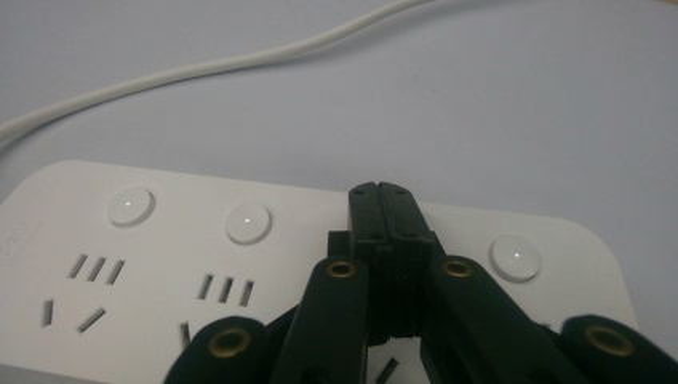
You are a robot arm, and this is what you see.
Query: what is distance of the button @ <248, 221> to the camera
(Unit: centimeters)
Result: The estimated depth of the button @ <248, 221> from the camera is 11.6 cm.
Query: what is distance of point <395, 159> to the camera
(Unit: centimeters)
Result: The estimated depth of point <395, 159> from the camera is 17.0 cm.
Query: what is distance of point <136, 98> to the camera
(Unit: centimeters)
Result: The estimated depth of point <136, 98> from the camera is 19.8 cm.
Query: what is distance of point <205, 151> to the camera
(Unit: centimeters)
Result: The estimated depth of point <205, 151> from the camera is 17.6 cm.
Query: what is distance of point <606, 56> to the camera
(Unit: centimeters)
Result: The estimated depth of point <606, 56> from the camera is 21.0 cm.
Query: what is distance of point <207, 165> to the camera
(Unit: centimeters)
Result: The estimated depth of point <207, 165> from the camera is 17.1 cm.
